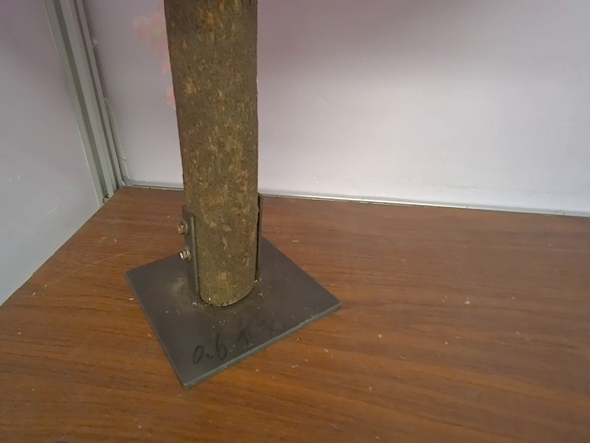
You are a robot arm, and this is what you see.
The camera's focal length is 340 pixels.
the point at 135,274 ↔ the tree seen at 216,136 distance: 16.4 cm
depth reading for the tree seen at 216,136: 20.2 cm
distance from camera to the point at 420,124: 43.7 cm
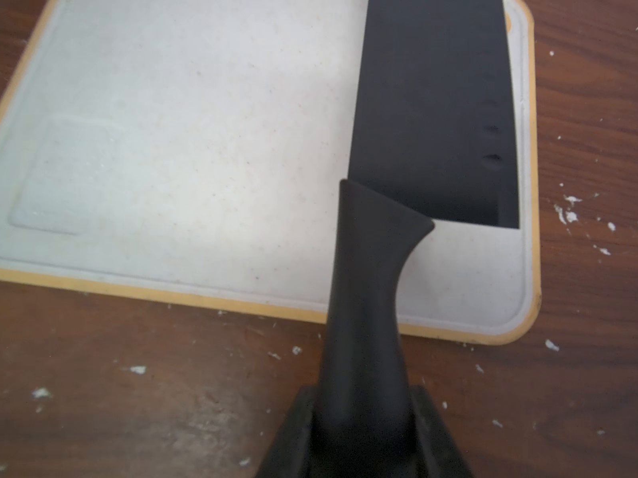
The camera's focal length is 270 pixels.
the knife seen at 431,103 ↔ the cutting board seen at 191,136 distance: 12.7 cm
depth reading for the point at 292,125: 14.7 cm
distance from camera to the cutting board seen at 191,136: 14.7 cm
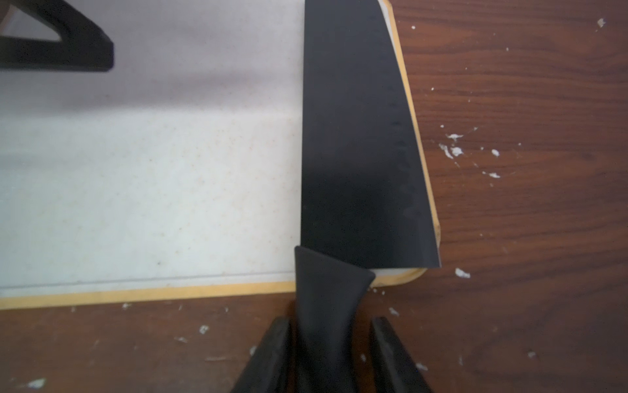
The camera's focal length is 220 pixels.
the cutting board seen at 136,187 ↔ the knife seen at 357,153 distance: 12.3 cm
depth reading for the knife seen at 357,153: 12.6 cm
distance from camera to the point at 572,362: 10.1 cm
